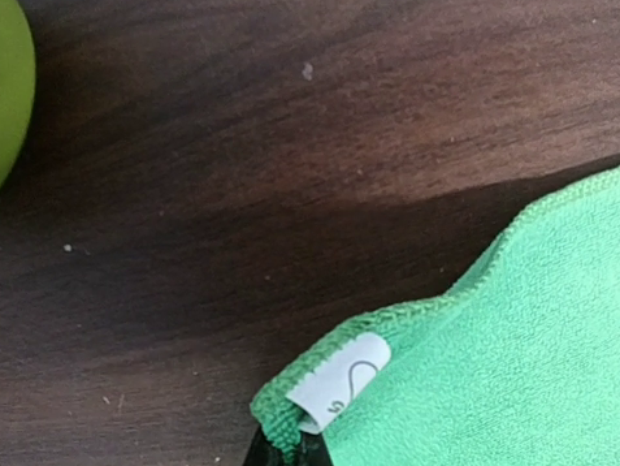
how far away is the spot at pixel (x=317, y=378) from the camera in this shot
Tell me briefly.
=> Depth: 8.7 cm.
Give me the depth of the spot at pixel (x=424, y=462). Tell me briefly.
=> Somewhere near 13.1 cm.
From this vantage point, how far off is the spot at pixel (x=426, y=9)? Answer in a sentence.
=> It's roughly 12.8 cm from the lens.
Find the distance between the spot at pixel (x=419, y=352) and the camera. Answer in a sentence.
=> The spot at pixel (x=419, y=352) sits about 12.7 cm away.
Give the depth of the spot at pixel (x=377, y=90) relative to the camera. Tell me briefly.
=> About 13.0 cm.
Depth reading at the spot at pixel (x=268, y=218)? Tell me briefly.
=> 13.3 cm.
